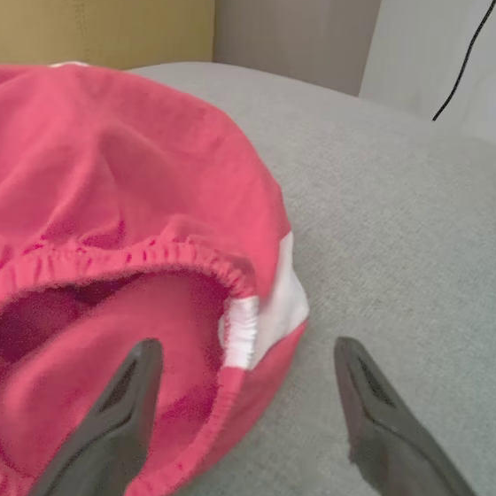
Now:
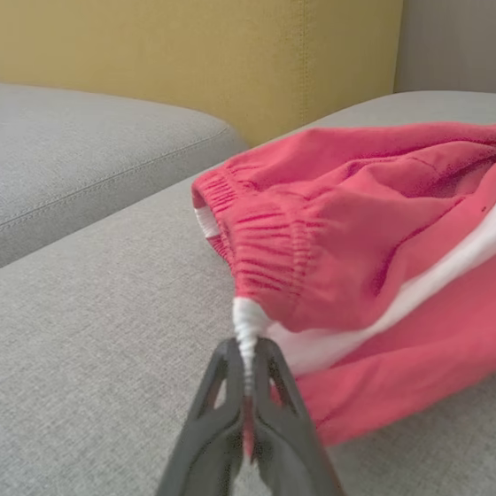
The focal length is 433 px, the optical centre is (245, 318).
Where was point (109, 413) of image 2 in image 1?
out of view
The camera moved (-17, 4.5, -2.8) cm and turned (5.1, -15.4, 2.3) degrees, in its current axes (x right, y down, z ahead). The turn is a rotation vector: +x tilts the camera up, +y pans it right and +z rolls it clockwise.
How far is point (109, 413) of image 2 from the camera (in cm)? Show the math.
Same point in image 1: out of view, so can't triangulate
Depth by eye ≈ 16.0 cm
